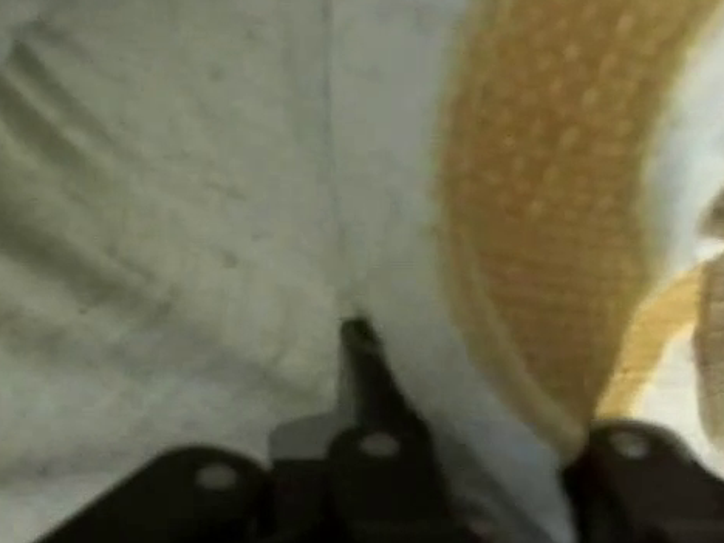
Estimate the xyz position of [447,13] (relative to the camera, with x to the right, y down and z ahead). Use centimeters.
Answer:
(0.9, -2.7, 12.2)

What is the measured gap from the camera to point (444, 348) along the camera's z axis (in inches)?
5.61

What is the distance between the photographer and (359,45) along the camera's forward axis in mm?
127

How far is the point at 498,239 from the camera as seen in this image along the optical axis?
135 mm

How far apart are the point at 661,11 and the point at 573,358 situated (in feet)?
0.140

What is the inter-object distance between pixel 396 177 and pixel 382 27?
0.69 inches

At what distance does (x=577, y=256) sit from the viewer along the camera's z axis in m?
0.136

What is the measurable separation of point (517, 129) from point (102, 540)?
0.063 metres

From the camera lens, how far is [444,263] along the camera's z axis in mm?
137

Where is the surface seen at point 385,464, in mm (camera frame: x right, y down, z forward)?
(2, 21, 126)

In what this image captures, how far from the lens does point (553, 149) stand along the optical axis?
12.9 centimetres

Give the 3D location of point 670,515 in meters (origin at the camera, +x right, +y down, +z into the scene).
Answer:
(0.030, 0.024, 0.117)

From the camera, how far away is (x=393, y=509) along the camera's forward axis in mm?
116

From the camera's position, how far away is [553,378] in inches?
5.63

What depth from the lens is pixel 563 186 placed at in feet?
0.433
